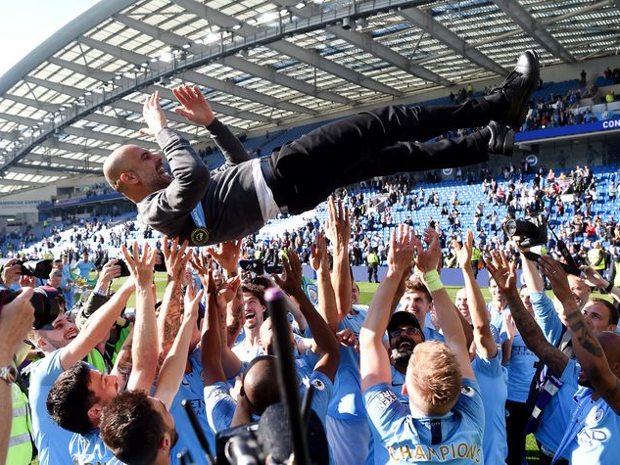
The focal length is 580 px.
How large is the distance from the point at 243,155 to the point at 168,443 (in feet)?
7.32

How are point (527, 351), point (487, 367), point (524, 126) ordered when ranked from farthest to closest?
1. point (524, 126)
2. point (527, 351)
3. point (487, 367)

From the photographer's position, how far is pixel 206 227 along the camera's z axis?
3304mm

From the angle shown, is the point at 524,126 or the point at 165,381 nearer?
the point at 165,381

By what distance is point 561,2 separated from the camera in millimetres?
22043

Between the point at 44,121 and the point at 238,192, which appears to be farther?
the point at 44,121

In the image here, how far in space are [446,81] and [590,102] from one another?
8.31m

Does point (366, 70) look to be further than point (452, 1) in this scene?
Yes

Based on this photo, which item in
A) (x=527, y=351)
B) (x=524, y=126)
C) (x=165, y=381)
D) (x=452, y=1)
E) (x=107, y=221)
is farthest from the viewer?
(x=107, y=221)

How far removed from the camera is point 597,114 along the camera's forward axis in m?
26.8

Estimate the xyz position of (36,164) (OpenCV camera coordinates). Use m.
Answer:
(-20.31, -5.02, 43.08)

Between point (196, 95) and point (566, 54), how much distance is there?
3041cm

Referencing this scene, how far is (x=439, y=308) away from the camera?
2706 millimetres

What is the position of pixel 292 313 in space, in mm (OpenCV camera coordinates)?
(-125, 580, 4122)

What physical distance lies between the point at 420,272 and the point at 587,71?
3271 cm

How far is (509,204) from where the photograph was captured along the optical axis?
25.0 m

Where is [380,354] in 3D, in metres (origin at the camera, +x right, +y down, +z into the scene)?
(0.30, 0.52, 2.44)

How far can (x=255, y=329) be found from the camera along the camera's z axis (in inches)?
164

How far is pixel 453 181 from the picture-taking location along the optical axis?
98.4 feet

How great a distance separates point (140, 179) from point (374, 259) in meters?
18.6

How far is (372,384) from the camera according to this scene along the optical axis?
93.1 inches

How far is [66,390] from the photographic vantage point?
2.45 m

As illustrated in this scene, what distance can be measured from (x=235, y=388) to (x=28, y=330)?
1.22 m
